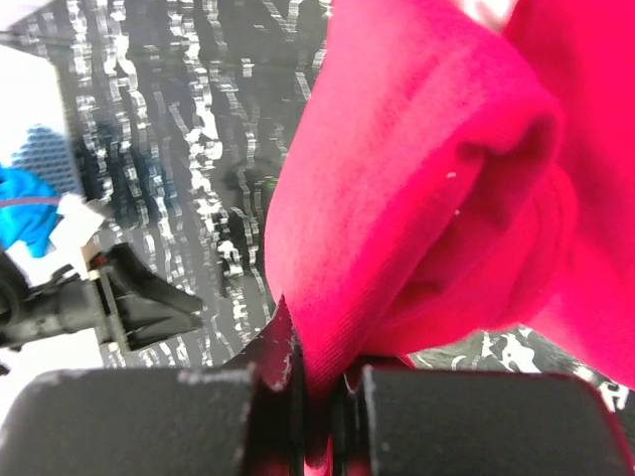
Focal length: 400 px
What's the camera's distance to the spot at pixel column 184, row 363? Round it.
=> About 0.62 m.
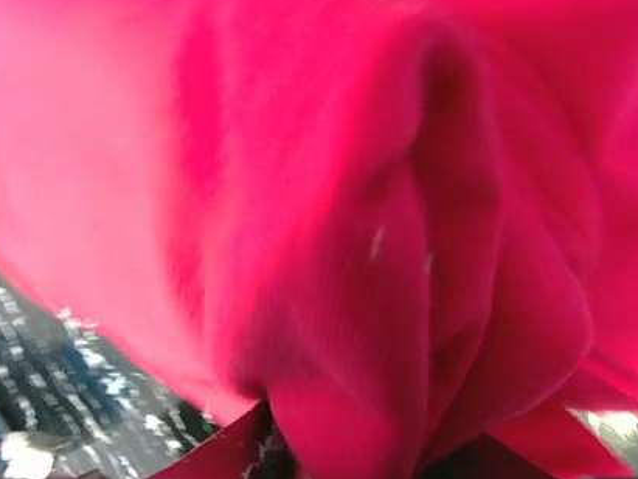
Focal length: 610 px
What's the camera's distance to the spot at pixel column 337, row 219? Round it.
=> About 0.08 m.
